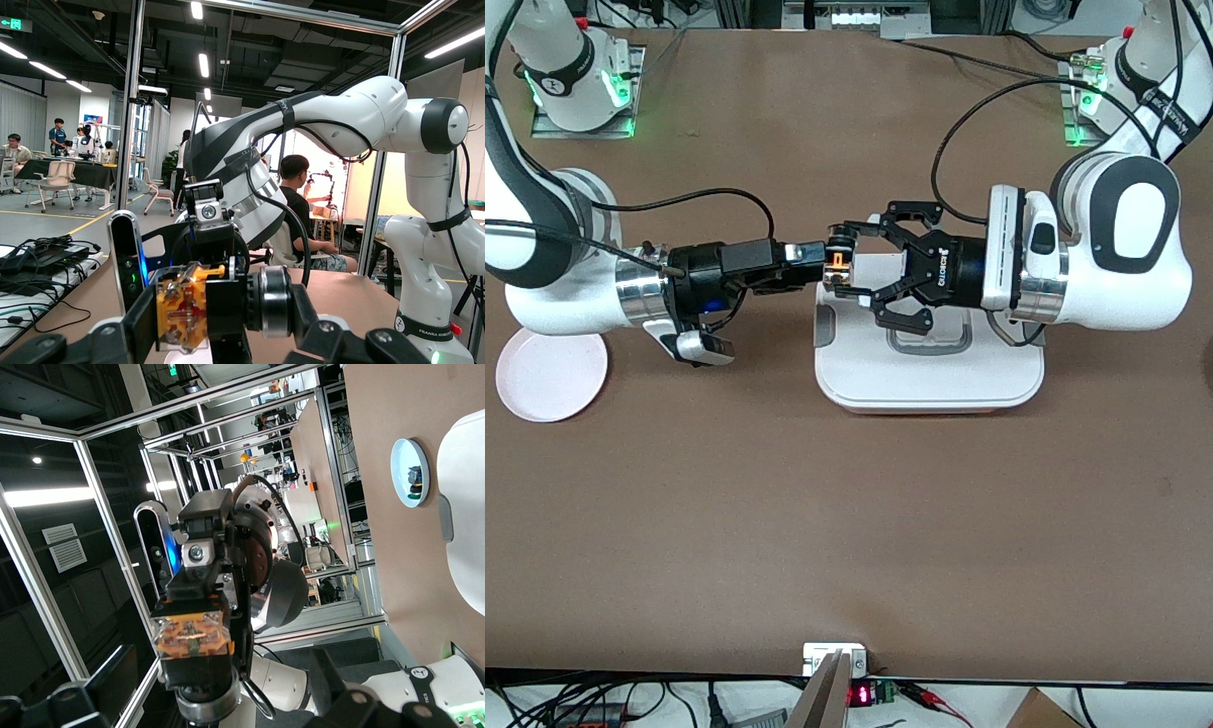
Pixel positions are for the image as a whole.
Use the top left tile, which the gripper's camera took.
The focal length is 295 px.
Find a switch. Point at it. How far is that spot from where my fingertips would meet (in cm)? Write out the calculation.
Where the fingertips would meet: at (227, 296), depth ≈ 16.4 cm
Switch: at (181, 306), depth ≈ 13.7 cm
Ahead = object depth − fingertip depth = 13.7 − 16.4 = -2.7 cm
Right of the fingertips ≈ -2.0 cm
Down from the fingertips ≈ -0.5 cm
Total distance = √(ahead² + right² + down²) = √((-2.7)² + (-2.0)² + (-0.5)²) = 3.4 cm
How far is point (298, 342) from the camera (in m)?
0.127
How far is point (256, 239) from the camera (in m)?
0.441
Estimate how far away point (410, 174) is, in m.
0.672
